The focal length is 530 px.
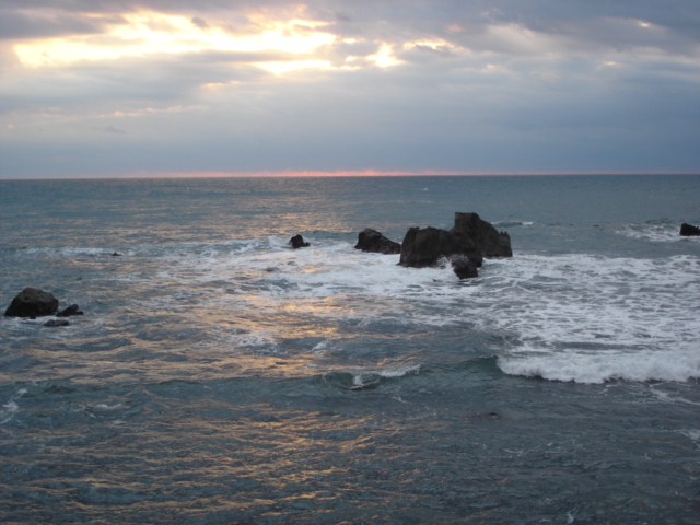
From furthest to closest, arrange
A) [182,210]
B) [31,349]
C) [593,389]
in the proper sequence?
[182,210], [31,349], [593,389]

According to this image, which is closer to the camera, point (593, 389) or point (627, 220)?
point (593, 389)

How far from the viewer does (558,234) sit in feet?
134

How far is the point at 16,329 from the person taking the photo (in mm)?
16031

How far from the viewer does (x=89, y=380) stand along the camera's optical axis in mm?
11977

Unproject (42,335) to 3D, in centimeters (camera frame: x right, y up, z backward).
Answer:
(-894, -211, -1548)

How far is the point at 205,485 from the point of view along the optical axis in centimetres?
791

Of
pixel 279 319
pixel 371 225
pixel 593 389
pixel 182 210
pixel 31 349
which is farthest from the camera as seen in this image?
pixel 182 210

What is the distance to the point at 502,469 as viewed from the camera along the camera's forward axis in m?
8.18

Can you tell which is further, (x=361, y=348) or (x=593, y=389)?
(x=361, y=348)

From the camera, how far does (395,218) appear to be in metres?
58.4

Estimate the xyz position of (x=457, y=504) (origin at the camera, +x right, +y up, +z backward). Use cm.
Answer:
(149, -336, -739)

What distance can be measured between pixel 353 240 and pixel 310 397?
2826 cm

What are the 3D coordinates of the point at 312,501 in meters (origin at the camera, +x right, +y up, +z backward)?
(-0.53, -3.37, -7.51)

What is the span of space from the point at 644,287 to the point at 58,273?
2611cm

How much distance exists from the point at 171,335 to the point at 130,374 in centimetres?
323

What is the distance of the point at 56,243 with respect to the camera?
3666cm

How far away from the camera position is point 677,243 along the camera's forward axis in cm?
3441

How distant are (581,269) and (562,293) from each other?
5.99 meters

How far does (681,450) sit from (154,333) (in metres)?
13.3

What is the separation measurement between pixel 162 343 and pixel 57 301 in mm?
5914

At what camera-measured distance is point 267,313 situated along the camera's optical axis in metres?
18.2

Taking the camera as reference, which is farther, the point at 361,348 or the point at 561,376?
the point at 361,348
